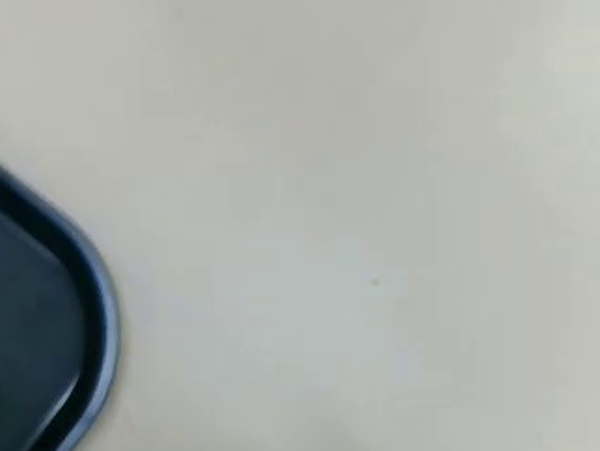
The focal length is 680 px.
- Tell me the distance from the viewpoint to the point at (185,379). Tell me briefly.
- Relative to the camera, the point at (185,379) sits at a depth of 25.5 centimeters.
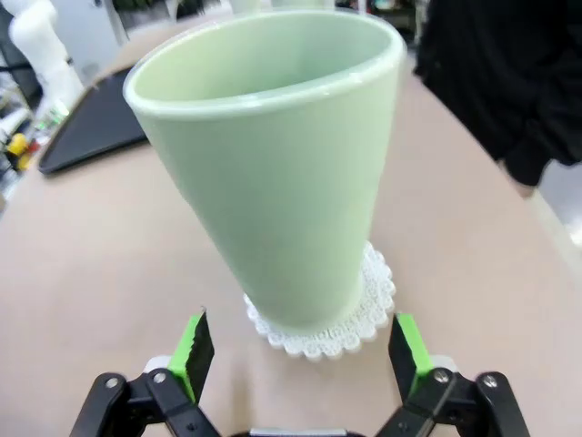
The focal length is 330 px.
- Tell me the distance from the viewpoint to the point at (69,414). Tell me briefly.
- Relative to the camera, the point at (69,414) sits at a depth of 16.5 centimeters.
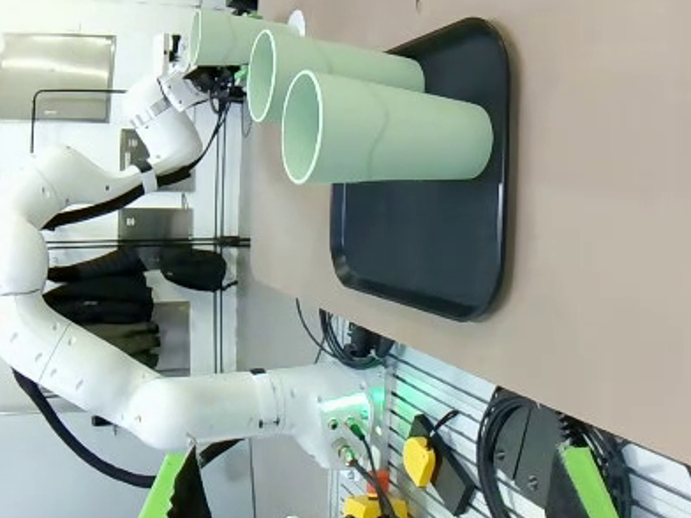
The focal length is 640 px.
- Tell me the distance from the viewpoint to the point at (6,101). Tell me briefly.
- Relative to the camera, the point at (6,101) sits at a depth of 384.2 centimeters.
